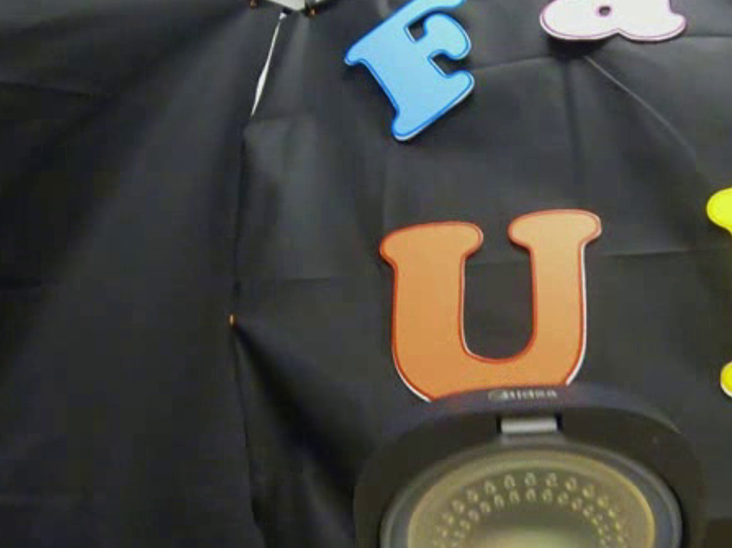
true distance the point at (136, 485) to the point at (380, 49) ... 938 millimetres
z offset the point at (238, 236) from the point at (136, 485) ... 225 millimetres
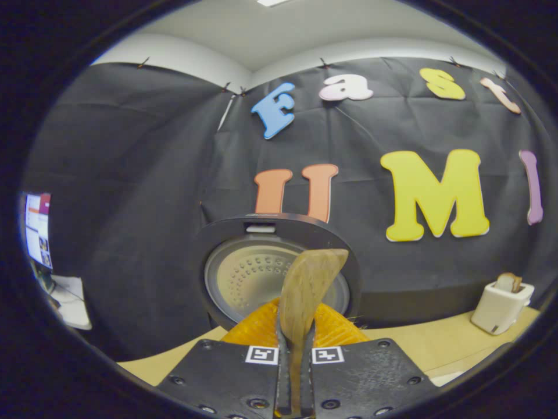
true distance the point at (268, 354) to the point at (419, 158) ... 657 millimetres
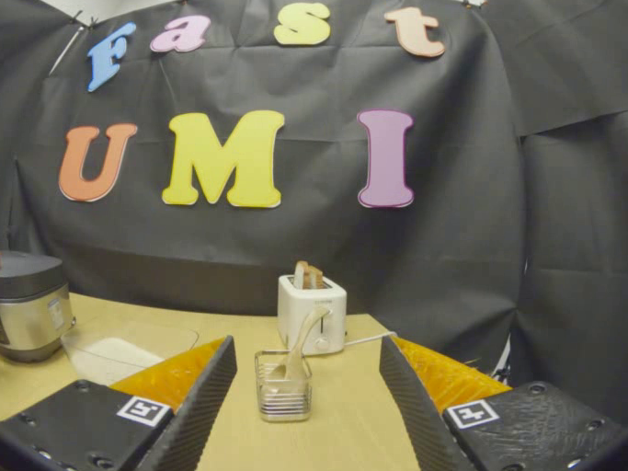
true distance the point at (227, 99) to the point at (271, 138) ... 207 millimetres
